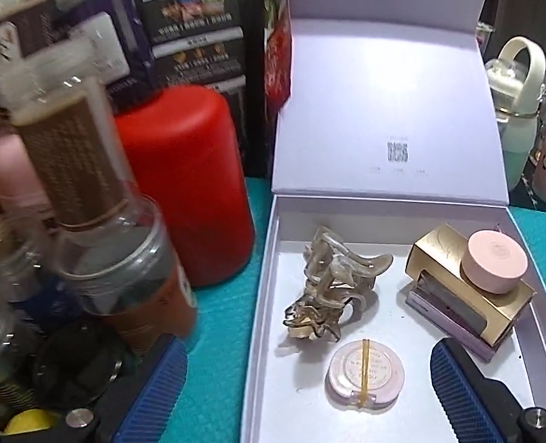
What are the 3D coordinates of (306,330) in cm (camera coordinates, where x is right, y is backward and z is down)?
(2.5, -28.0, 8.2)

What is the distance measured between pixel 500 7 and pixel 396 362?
3.69 metres

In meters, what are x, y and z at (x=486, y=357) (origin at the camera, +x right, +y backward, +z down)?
(0.166, -0.253, 0.106)

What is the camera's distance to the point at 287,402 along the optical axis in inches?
9.79

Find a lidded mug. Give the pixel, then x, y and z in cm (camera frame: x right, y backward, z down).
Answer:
(515, 108), at (25.6, -33.7, -12.5)

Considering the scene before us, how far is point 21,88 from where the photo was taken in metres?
0.16

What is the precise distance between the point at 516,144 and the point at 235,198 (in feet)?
1.03

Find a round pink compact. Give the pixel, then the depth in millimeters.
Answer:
[365,374], 247 millimeters

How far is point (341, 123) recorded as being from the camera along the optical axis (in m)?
0.34

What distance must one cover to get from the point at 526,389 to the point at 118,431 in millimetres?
297

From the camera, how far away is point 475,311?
25.1 cm

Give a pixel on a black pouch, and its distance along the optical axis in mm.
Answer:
[195,27], 313 mm

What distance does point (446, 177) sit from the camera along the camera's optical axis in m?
0.32

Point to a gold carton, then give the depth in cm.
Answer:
(462, 291), 25.7 cm

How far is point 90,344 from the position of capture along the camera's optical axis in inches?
8.18

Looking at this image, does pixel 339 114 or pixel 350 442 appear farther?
pixel 339 114

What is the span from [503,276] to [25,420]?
34.2 cm

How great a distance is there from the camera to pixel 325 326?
0.28 meters

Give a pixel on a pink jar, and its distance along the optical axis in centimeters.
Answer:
(494, 261), 23.6 centimeters

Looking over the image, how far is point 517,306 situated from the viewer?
0.23m

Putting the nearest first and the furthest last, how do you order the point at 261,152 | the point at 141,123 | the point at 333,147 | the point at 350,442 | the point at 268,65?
the point at 350,442 < the point at 141,123 < the point at 333,147 < the point at 268,65 < the point at 261,152

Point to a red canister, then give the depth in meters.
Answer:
(181, 177), 0.261 meters
